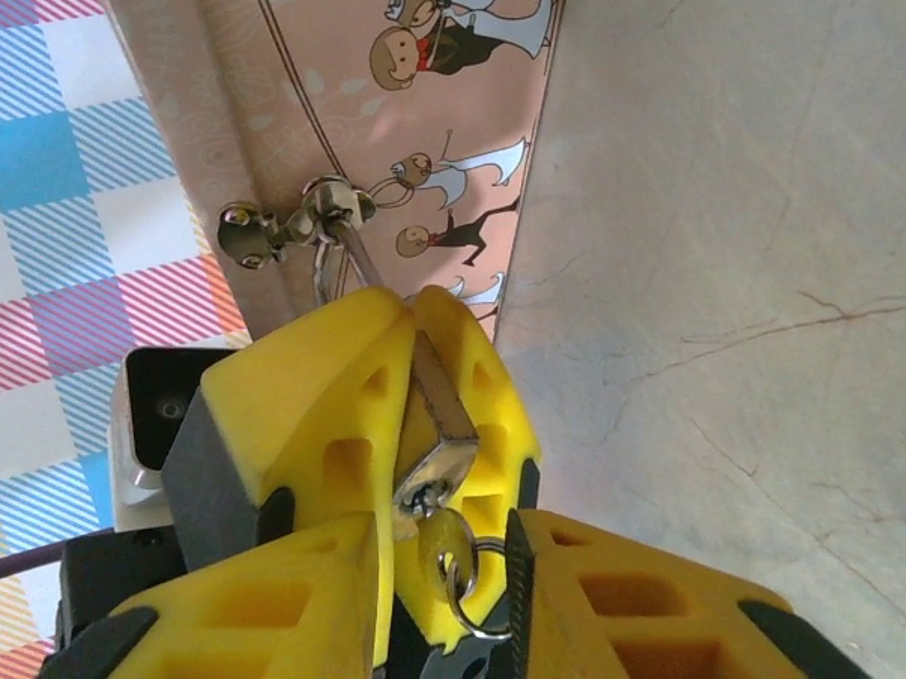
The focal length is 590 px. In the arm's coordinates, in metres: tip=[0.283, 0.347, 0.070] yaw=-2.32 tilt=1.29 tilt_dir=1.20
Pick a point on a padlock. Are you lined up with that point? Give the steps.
Padlock: pixel (443, 409)
Going straight down, the gripper lands at: (750, 445)
Gap right in the picture ≈ -0.017 m
Gap up in the picture ≈ 0.010 m
Picture right, in the arm's axes = (cos(yaw), sin(yaw)) = (cos(-2.32), sin(-2.32)) = (-0.681, -0.732)
Picture up, in the arm's axes = (-sin(yaw), cos(yaw)) = (0.732, -0.681)
Move = gap right × picture right + gap up × picture up = -0.017 × (-0.681, -0.732) + 0.010 × (0.732, -0.681) = (0.019, 0.006) m
New position = tip + move = (0.283, 0.347) + (0.019, 0.006) = (0.302, 0.353) m
Distance to move = √(0.019² + 0.006²) = 0.01992 m
Lined up (within 0.02 m)? 0.01992 < 0.02, so yes
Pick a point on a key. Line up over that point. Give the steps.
Key: pixel (453, 537)
Going straight down, the gripper lands at: (750, 445)
Gap right in the picture ≈ -0.005 m
Gap up in the picture ≈ -0.010 m
Picture right, in the arm's axes = (cos(yaw), sin(yaw)) = (cos(-2.32), sin(-2.32)) = (-0.681, -0.732)
Picture up, in the arm's axes = (-sin(yaw), cos(yaw)) = (0.732, -0.681)
Move = gap right × picture right + gap up × picture up = -0.005 × (-0.681, -0.732) + (-0.010) × (0.732, -0.681) = (-0.004, 0.010) m
New position = tip + move = (0.283, 0.347) + (-0.004, 0.010) = (0.279, 0.357) m
Distance to move = √((-0.004)² + 0.010²) = 0.011 m
Lined up to begin with (within 0.02 m)? 0.011 < 0.02, so yes
